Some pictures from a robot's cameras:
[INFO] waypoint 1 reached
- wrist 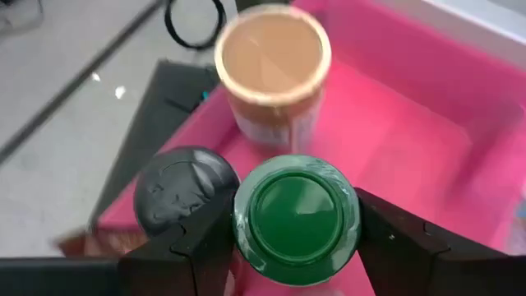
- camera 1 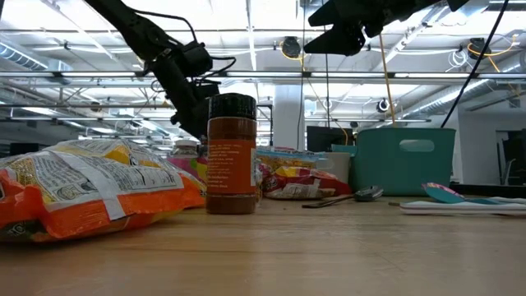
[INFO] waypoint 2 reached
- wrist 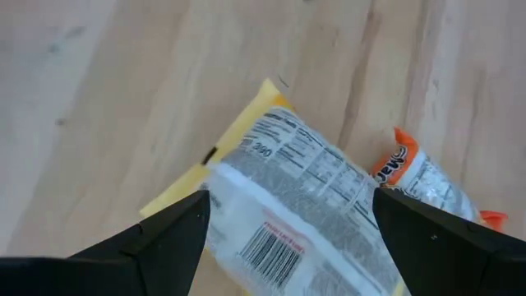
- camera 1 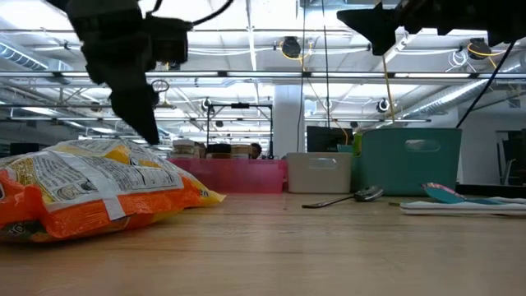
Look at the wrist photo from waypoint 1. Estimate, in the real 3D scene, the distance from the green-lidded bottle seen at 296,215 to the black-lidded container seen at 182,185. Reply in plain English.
A straight line from the green-lidded bottle seen at 296,215 to the black-lidded container seen at 182,185 would be 48 mm long.
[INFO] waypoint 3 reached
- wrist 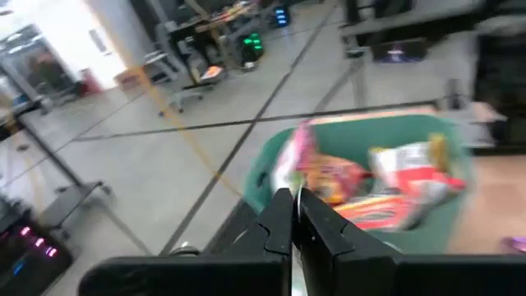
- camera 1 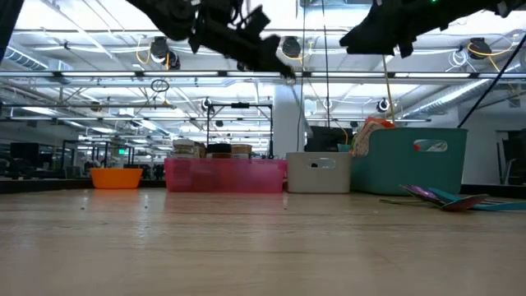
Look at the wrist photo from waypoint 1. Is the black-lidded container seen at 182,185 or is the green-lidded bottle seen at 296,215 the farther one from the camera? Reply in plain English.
Between the black-lidded container seen at 182,185 and the green-lidded bottle seen at 296,215, the object deeper in the scene is the black-lidded container.
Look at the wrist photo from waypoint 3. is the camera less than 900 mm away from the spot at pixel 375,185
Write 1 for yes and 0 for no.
1
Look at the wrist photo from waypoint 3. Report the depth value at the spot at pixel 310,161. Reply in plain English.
Seen from the camera, the spot at pixel 310,161 lies at a depth of 375 mm.
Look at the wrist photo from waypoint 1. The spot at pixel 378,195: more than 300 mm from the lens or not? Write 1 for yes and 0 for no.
0
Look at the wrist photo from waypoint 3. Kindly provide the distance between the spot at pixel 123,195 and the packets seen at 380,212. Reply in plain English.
The segment joining the spot at pixel 123,195 and the packets seen at 380,212 has a length of 2585 mm.
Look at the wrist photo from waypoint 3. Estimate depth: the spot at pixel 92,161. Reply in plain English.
The camera is separated from the spot at pixel 92,161 by 3316 mm.
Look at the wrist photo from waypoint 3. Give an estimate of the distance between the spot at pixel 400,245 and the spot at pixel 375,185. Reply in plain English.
The straight-line distance between the spot at pixel 400,245 and the spot at pixel 375,185 is 118 mm.
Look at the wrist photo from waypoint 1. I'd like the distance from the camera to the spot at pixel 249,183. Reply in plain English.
Along the camera's viewing axis, the spot at pixel 249,183 is 88 mm out.
